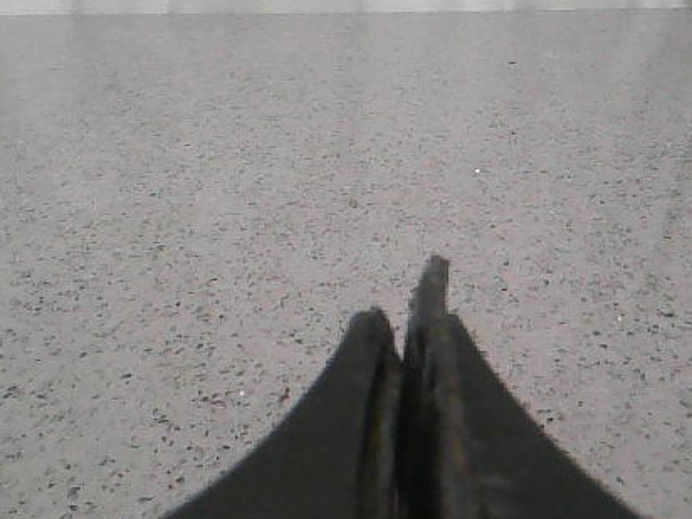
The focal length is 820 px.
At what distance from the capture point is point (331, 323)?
0.293 meters

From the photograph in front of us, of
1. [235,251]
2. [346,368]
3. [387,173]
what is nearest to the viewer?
[346,368]

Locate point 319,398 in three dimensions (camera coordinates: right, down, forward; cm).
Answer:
(-0.3, 1.5, 9.1)

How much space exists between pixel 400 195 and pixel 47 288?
156mm

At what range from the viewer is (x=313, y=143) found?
0.454m

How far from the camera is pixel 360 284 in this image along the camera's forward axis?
0.316m

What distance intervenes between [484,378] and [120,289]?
0.247m

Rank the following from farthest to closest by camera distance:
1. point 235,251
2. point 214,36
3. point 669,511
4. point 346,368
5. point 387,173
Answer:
point 214,36 > point 387,173 > point 235,251 > point 669,511 > point 346,368

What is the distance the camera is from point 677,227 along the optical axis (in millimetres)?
344

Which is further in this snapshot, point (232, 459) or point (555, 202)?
point (555, 202)

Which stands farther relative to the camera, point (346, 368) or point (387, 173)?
point (387, 173)

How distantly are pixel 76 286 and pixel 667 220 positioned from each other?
0.244m

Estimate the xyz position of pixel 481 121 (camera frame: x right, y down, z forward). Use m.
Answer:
(0.079, -0.081, 0.474)

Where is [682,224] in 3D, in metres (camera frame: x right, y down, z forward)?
(0.145, -0.015, 0.346)

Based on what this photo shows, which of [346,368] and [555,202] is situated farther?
[555,202]

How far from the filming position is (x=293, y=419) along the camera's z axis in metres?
0.087

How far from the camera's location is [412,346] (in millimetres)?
118

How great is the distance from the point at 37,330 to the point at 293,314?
0.088 metres

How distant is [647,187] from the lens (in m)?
0.382

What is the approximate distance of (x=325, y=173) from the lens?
0.414 metres

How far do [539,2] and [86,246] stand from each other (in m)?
0.542

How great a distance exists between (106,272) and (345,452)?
0.895 ft

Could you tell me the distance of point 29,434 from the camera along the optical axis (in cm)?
25.1
